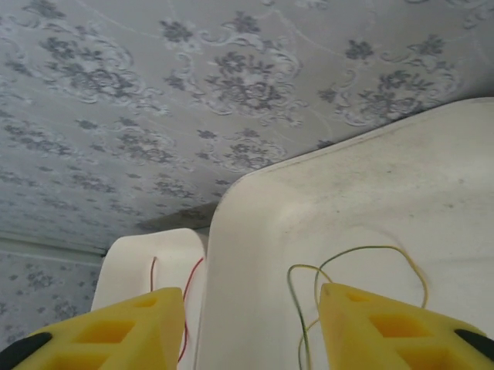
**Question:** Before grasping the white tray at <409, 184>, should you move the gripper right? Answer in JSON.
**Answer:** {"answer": true}

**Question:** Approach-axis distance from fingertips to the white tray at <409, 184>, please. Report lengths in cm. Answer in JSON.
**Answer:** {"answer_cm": 14.4}

